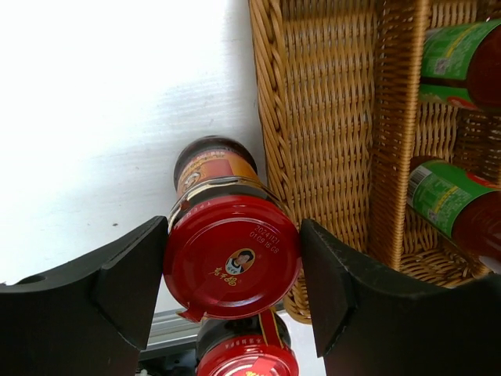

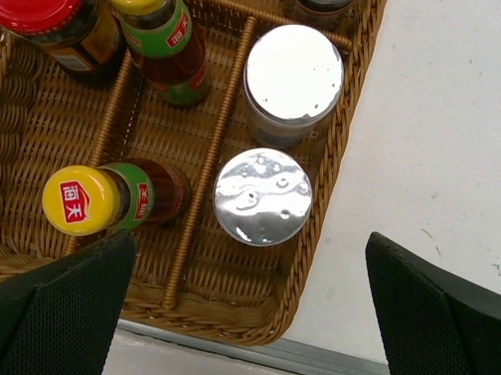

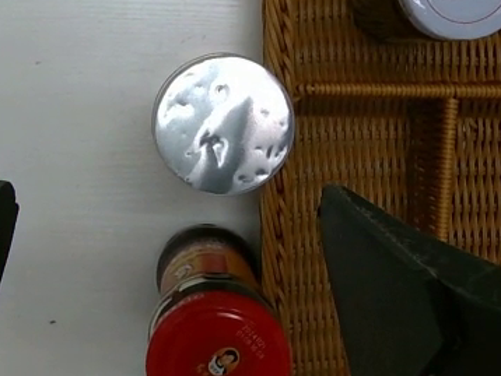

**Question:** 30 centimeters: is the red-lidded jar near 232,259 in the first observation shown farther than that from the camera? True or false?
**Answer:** false

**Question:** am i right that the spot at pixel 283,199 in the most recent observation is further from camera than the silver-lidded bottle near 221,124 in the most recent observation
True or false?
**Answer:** true

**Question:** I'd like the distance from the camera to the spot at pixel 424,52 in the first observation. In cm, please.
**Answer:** 21.0

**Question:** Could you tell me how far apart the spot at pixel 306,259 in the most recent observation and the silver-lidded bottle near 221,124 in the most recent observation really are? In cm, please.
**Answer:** 19.1

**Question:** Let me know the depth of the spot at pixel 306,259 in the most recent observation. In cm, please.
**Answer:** 38.7

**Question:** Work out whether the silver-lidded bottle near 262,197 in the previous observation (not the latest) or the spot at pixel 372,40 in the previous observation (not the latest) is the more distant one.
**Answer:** spot at pixel 372,40 in the previous observation (not the latest)

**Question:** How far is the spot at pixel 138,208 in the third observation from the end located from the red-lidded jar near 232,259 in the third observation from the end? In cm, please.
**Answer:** 16.9

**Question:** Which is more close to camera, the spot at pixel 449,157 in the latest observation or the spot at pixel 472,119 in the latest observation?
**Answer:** spot at pixel 449,157 in the latest observation

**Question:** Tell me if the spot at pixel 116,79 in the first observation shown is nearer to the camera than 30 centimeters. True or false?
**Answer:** true

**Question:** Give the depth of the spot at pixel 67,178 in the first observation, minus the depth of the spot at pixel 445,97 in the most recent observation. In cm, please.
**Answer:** -6.2

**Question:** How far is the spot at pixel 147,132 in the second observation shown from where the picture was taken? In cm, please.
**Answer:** 37.3

